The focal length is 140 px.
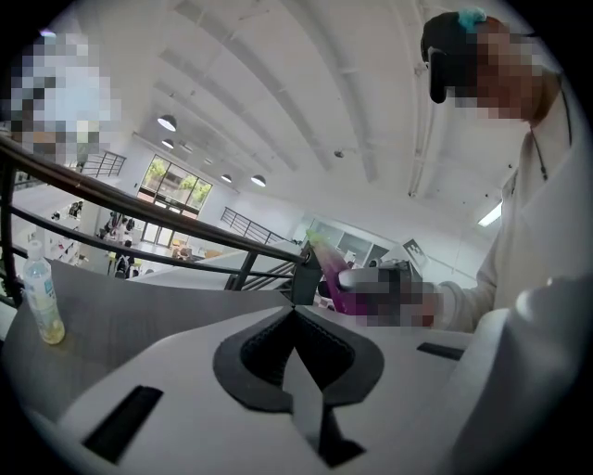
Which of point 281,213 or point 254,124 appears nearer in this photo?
point 254,124

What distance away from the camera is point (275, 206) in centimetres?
574.4

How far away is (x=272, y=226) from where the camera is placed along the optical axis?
556.1cm

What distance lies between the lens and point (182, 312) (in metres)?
0.381

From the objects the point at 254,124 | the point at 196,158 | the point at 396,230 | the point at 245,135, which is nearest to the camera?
the point at 396,230

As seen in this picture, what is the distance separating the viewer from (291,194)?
17.292 ft

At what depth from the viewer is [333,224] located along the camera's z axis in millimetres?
5634

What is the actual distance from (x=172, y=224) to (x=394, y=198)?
425.5 centimetres

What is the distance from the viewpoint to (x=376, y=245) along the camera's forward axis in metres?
4.722

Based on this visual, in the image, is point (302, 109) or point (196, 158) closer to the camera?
point (302, 109)

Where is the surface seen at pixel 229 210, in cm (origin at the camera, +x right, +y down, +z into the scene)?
(-367.6, -139.4, 735.5)

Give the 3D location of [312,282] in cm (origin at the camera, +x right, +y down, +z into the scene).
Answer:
(17.4, 45.8, 128.7)

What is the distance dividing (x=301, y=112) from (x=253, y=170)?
4457 millimetres

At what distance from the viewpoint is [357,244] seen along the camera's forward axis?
201.27 inches

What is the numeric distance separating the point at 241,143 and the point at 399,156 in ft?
17.234

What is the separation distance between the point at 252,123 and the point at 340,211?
3.808 meters

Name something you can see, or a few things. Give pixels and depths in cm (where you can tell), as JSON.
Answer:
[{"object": "eggplant", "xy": [335, 278], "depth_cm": 18.3}, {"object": "bottle", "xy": [42, 302]}]

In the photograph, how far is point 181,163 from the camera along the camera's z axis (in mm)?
5284
